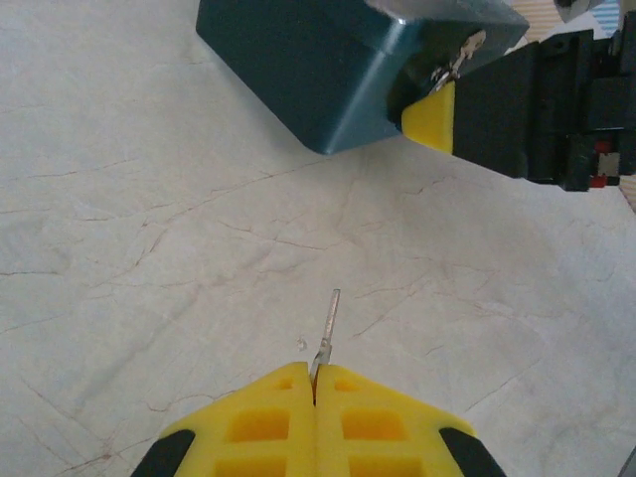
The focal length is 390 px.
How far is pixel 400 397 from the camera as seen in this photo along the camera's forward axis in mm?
74

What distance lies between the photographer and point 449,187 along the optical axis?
314 millimetres

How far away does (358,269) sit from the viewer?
22.5cm

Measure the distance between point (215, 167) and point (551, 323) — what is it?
28.5 cm

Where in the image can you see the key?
[330, 320]

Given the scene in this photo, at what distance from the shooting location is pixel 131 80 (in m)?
0.197

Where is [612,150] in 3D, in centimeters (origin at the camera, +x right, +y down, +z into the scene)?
(12.0, -3.6, 15.4)

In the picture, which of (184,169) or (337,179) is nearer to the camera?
(184,169)

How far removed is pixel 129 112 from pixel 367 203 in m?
0.145

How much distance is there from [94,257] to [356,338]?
5.04 inches

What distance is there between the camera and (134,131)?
0.186 meters

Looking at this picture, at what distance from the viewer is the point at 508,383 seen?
253 millimetres

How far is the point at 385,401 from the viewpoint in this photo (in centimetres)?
7.2

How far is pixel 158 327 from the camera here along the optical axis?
0.510 feet

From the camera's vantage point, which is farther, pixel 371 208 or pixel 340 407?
pixel 371 208

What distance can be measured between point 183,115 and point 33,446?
15.6 centimetres

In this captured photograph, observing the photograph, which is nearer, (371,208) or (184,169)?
(184,169)

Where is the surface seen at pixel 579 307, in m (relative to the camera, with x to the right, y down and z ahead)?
(0.240, 0.061, 0.346)
